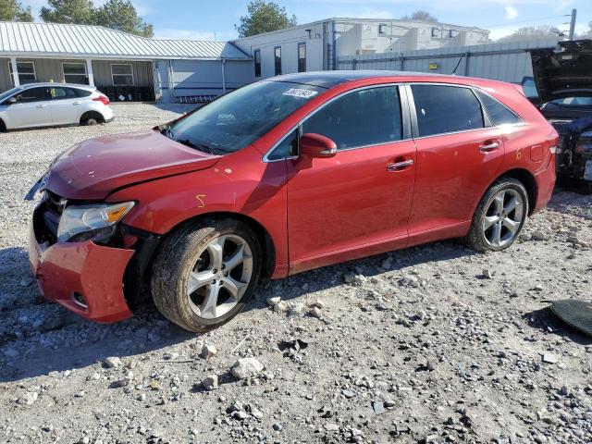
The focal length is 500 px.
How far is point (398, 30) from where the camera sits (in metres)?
27.5

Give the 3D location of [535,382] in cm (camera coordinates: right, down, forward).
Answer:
(144, 97, 299)

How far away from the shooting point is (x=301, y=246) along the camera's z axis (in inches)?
144

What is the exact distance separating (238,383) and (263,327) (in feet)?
2.09

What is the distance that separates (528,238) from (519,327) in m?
2.13

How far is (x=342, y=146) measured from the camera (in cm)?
378

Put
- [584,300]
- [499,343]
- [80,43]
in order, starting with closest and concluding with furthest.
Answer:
1. [499,343]
2. [584,300]
3. [80,43]

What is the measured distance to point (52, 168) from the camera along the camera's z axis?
360 centimetres

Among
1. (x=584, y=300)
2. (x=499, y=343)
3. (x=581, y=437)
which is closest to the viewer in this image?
(x=581, y=437)

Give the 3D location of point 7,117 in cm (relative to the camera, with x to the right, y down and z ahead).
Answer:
(-863, -314, 1483)

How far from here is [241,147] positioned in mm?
3498

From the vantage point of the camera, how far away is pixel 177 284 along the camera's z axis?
10.3ft

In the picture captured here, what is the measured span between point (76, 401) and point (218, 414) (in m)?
0.81

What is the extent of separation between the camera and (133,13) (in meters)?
67.5

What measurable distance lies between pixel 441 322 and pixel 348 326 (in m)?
0.70

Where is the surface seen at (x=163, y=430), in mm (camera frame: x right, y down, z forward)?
(-683, 1074, 2549)

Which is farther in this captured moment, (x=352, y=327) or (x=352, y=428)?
(x=352, y=327)

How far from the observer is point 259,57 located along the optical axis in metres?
32.8

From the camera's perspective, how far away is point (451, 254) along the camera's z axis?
4906 millimetres

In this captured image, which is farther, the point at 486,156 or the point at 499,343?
the point at 486,156

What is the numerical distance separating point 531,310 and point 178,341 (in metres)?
2.67

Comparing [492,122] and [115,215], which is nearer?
[115,215]

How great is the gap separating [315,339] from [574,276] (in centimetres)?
264
